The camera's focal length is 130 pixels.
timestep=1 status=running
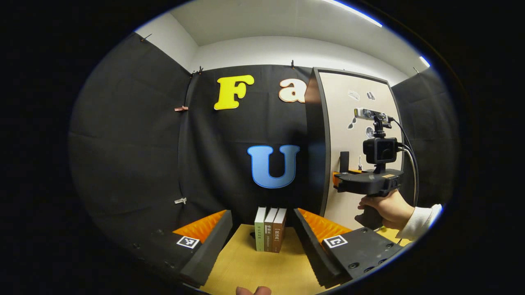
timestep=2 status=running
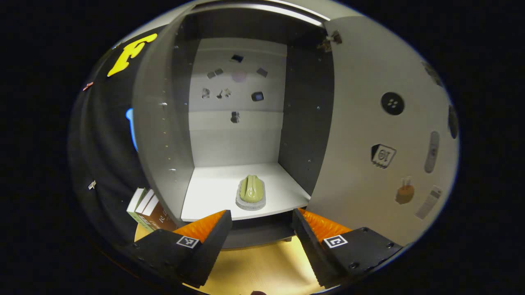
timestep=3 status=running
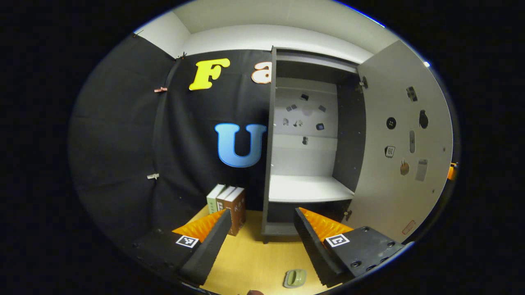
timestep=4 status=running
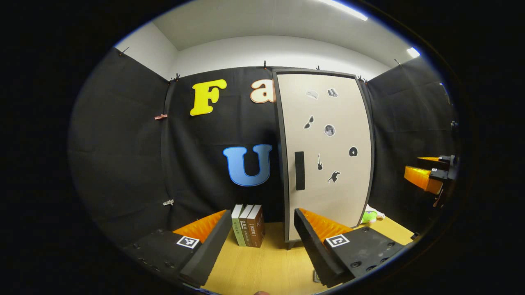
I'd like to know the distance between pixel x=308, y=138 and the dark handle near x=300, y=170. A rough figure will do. around 13 centimetres
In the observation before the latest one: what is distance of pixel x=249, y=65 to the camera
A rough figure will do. around 75 centimetres
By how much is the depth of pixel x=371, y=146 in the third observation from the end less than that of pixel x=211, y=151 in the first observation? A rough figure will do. 64 centimetres
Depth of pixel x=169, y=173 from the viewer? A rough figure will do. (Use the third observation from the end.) around 24 centimetres
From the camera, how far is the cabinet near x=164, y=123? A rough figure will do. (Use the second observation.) around 22 centimetres
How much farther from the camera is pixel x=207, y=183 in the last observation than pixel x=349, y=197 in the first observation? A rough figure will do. 48 centimetres
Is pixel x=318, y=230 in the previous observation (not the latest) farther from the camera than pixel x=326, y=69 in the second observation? no
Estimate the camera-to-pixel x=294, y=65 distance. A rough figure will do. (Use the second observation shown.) around 36 centimetres
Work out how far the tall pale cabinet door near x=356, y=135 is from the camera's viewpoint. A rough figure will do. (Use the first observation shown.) around 35 centimetres
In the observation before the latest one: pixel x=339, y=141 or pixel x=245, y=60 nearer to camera pixel x=339, y=141
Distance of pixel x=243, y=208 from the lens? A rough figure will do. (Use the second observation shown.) around 29 centimetres
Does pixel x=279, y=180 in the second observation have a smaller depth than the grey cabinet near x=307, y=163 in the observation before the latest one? yes
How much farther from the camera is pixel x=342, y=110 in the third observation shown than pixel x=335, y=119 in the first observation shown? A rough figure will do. 21 centimetres
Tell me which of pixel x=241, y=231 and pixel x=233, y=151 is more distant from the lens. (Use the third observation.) pixel x=233, y=151
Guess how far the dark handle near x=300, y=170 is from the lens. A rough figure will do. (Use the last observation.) around 41 centimetres
